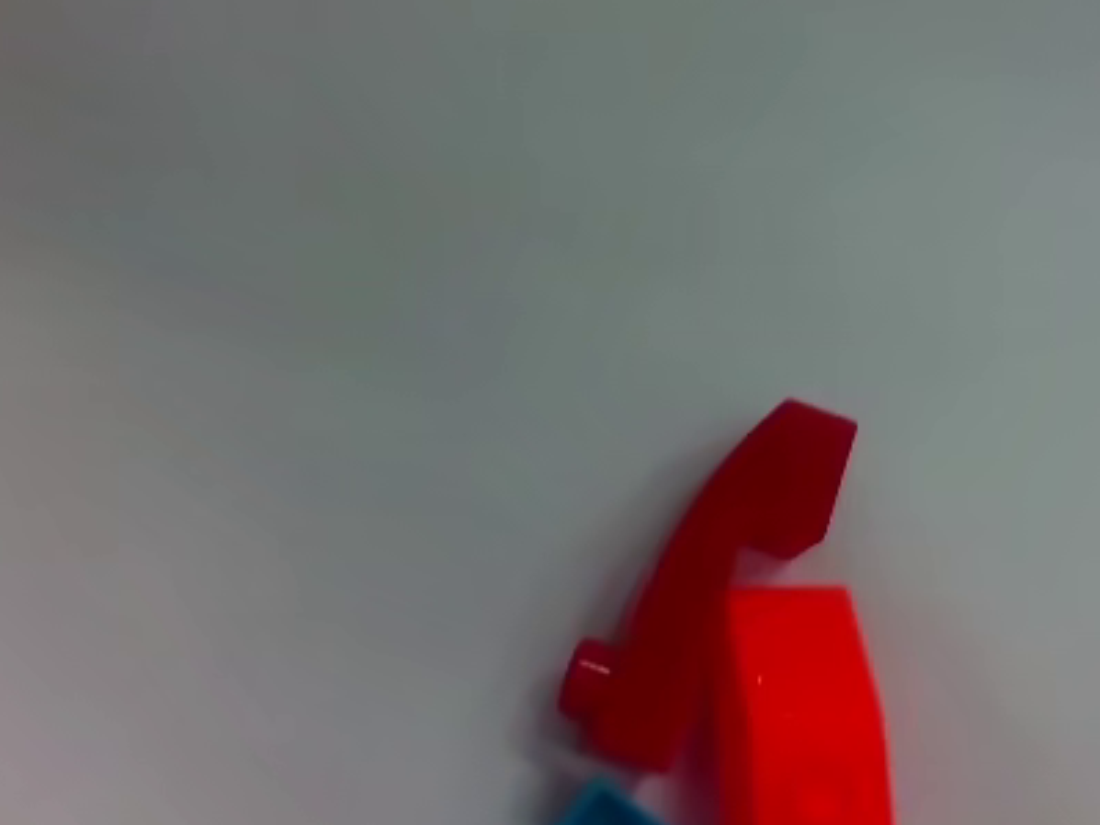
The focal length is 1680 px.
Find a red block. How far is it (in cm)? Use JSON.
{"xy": [798, 707], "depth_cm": 19.2}
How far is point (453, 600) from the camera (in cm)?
20.2
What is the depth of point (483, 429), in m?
0.21
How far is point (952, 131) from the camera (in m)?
0.23
